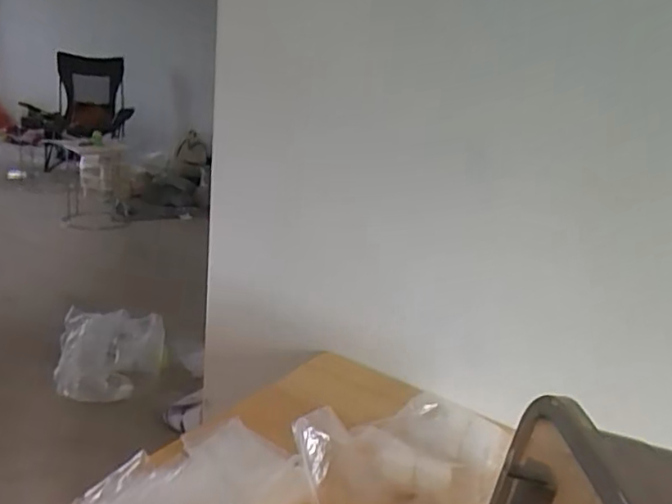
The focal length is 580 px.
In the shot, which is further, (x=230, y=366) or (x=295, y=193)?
(x=230, y=366)

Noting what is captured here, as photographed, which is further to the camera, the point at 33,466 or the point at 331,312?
the point at 33,466

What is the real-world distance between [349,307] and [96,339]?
92.5 centimetres

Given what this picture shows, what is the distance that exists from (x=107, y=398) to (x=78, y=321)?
0.743ft

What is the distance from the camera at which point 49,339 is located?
180.0 cm

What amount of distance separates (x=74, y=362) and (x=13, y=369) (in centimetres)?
25.9

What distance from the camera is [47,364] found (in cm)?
169.6

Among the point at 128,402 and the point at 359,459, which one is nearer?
the point at 359,459

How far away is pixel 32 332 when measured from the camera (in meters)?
1.869

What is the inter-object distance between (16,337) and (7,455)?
0.544 metres

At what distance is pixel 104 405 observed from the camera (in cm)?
157.0

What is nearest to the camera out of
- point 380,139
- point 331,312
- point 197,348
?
point 380,139

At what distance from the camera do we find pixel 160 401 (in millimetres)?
1594

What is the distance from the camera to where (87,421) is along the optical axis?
152.4cm

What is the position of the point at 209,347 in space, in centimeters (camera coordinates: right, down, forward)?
(-25.3, 19.1, 116.4)

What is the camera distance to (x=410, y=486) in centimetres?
58.7

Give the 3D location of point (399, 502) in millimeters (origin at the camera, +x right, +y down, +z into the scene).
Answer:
(63, 251, 580)

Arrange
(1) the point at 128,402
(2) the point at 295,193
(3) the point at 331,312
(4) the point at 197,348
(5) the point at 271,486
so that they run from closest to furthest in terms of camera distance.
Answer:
(5) the point at 271,486 < (2) the point at 295,193 < (3) the point at 331,312 < (1) the point at 128,402 < (4) the point at 197,348

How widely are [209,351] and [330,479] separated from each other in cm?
62.1

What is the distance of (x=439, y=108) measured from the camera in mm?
682

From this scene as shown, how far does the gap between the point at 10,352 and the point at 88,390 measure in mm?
375

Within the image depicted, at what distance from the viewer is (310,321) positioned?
1032mm

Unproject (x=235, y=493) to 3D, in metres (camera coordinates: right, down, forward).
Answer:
(-0.092, 0.221, 0.531)
